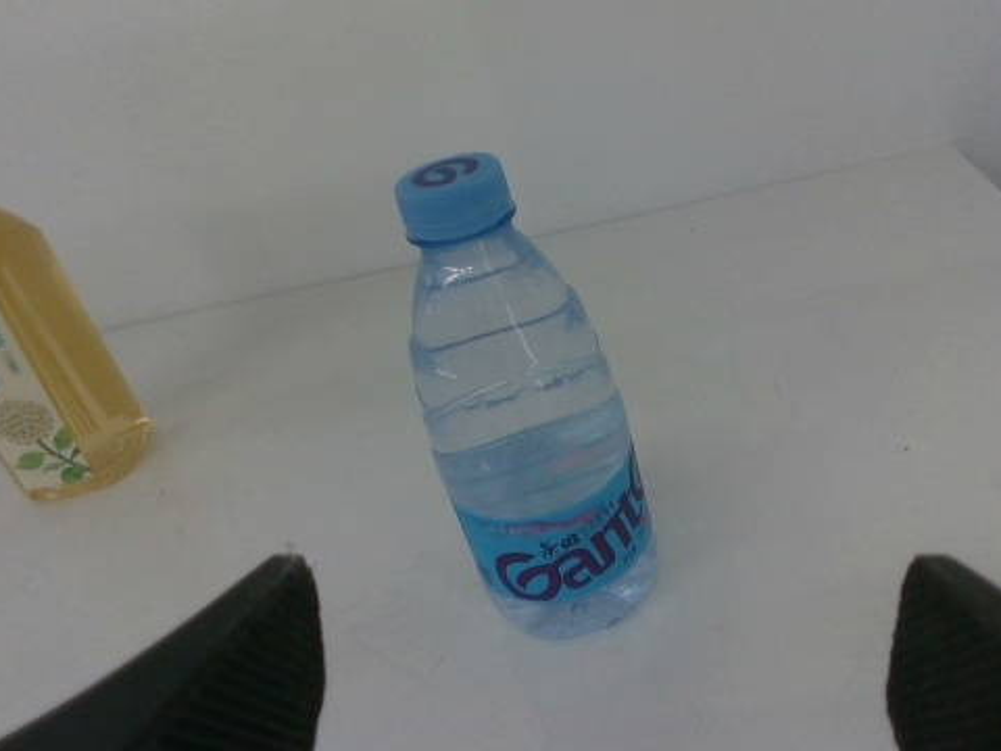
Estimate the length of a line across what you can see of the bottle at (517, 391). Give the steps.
Real size ≈ 16.2 cm
Edge pixels: (452, 157), (584, 631)
Apparent size = √((584 - 452)² + (631 - 157)²) = 492 px
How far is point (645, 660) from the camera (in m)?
0.311
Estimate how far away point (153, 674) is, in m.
0.087
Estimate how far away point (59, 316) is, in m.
0.454
